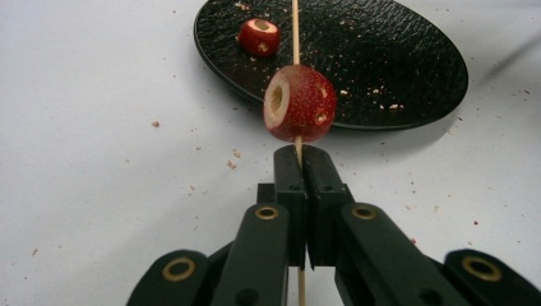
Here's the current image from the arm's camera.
> Please work out how wide the small round red fruit located at (299, 106) is.
24 millimetres
> Estimate the camera's range to the small round red fruit located at (299, 106).
84 millimetres
> Please determine how far apart the small round red fruit located at (299, 106) and the plate located at (389, 60) are.
178 millimetres
